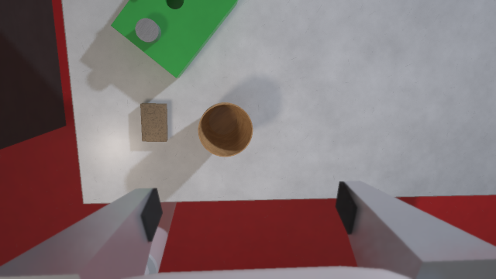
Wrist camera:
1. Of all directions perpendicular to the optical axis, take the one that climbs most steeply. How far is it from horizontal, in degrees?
16°.
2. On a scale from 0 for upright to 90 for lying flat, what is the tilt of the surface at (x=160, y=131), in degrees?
90°.
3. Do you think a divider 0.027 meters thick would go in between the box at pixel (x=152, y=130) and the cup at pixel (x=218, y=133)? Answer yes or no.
Yes.
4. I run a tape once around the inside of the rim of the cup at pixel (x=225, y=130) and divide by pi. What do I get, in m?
0.068 meters.
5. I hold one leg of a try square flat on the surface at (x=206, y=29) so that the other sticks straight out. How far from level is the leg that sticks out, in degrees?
89°.
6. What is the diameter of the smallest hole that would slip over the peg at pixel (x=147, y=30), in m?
0.028 meters.
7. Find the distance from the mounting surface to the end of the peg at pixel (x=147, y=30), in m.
0.018 meters.
